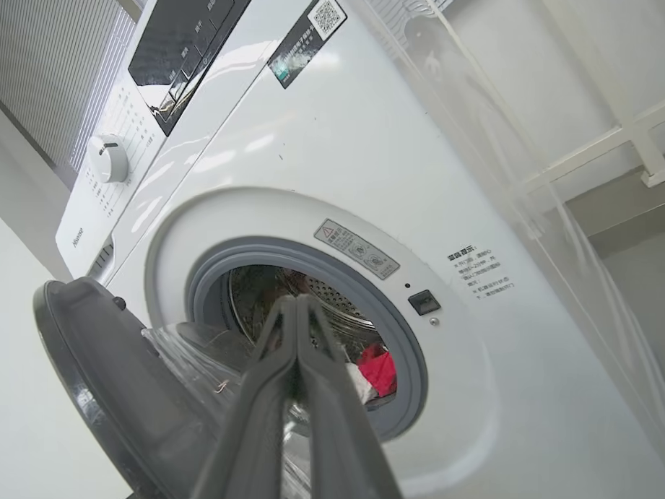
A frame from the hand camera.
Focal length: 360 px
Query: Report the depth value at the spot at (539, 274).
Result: 27.8 centimetres
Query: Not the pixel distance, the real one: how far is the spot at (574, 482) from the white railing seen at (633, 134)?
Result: 102.1 centimetres
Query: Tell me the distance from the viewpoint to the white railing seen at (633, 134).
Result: 102.8 centimetres
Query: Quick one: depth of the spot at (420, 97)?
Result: 25.8 centimetres
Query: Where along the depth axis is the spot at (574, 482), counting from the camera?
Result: 35.1 centimetres
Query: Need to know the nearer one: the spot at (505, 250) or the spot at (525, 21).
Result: the spot at (505, 250)
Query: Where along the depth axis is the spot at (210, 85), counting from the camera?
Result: 30.1 centimetres
